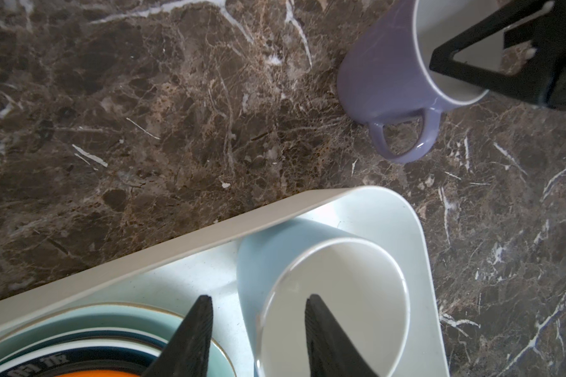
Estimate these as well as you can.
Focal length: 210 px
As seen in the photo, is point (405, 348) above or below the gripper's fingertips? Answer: below
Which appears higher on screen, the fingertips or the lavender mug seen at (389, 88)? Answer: the lavender mug seen at (389, 88)
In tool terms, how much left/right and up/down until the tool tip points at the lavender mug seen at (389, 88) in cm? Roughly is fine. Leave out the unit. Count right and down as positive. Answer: [10, -8]
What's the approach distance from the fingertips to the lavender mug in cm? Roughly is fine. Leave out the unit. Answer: 11
